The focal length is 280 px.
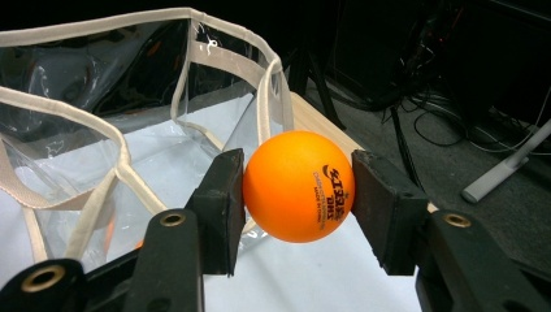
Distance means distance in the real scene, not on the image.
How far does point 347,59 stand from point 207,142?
1.341 metres

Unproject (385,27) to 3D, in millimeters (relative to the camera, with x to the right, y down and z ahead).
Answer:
(533, -617, 1358)

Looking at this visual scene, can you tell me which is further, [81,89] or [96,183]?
[96,183]

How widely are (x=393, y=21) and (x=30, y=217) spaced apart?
148.2 cm

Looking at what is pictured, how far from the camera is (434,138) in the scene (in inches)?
59.37

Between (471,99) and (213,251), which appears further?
(471,99)

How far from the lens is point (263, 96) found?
0.673 feet

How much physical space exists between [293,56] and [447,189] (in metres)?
0.976

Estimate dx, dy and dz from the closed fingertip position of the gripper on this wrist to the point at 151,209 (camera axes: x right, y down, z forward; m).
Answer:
(-0.075, 0.023, 0.039)

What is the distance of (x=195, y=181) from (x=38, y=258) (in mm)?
182

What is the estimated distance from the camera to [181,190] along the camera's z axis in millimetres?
375

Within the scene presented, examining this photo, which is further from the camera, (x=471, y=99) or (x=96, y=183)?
(x=471, y=99)

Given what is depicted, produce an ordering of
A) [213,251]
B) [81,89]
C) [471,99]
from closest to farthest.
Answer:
1. [213,251]
2. [81,89]
3. [471,99]

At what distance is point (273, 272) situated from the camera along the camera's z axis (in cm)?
30.9

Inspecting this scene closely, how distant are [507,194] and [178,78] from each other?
1.517 m

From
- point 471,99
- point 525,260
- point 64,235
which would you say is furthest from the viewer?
point 471,99

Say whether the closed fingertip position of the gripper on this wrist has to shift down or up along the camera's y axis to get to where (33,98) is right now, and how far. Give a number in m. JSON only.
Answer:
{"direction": "up", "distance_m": 0.045}

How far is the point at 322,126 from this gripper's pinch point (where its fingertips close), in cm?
42.4

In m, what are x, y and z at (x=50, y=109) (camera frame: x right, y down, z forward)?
(-0.155, -0.032, 0.194)

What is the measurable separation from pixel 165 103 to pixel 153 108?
17 millimetres

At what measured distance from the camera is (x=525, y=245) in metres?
1.104

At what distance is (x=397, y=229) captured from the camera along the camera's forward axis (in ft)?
0.233

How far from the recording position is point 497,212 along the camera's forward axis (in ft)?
3.936

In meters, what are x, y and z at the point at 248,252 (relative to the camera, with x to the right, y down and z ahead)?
(-0.030, 0.111, 0.323)

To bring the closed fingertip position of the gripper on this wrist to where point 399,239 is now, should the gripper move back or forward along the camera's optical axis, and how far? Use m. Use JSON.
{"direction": "back", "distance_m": 0.040}

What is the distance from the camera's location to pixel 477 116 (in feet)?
4.599

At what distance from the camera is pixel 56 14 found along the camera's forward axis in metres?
0.518
